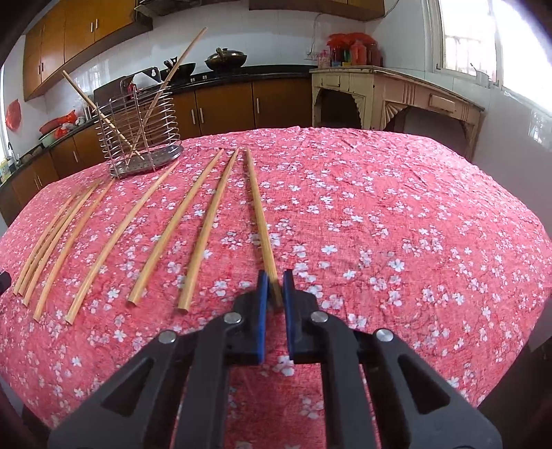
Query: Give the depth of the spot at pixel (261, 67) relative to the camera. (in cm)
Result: 146.5 centimeters or so.
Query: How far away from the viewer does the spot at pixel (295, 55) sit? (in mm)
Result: Maybe 1428 millimeters.
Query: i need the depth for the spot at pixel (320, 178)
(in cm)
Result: The depth is 23.0 centimeters.
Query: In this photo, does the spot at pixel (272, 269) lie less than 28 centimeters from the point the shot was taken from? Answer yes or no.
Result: Yes
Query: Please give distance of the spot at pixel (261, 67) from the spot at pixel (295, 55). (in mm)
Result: Roughly 329 millimeters.
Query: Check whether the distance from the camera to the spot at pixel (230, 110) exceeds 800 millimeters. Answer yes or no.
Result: Yes
